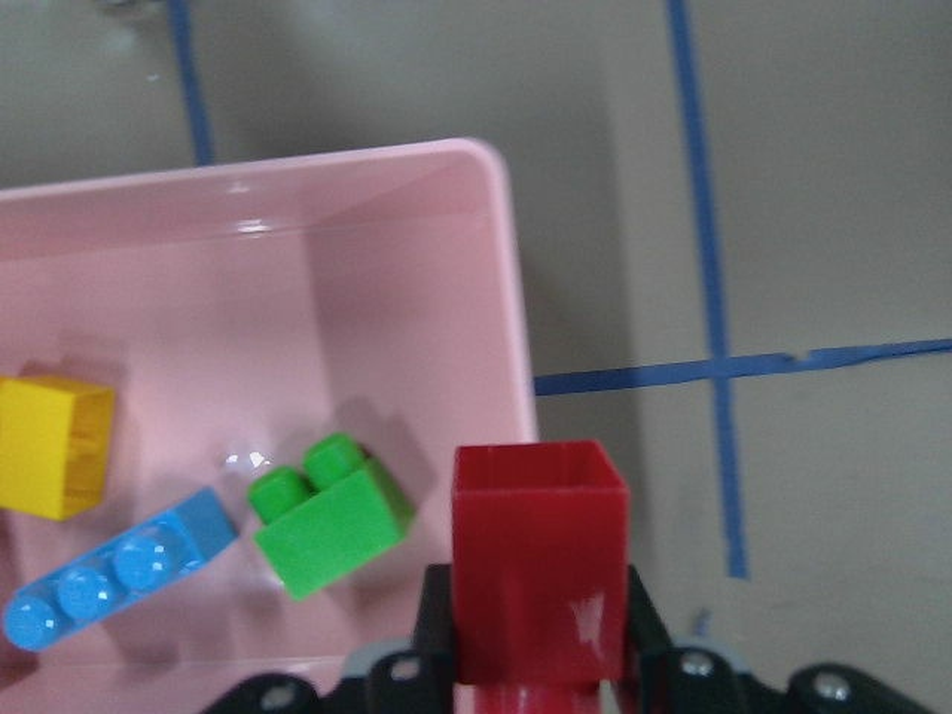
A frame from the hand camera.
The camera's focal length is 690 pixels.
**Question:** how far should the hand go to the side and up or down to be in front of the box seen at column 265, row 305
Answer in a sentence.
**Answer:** Lining the jaws up with the box seen at column 265, row 305 requires a translation of 113 mm to the left and 63 mm up.

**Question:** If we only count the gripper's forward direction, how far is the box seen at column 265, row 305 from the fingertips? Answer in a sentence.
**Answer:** The forward offset of the box seen at column 265, row 305 from the gripper's fingertips along the tool axis is 173 mm.

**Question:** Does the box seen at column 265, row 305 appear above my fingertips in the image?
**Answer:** Yes.

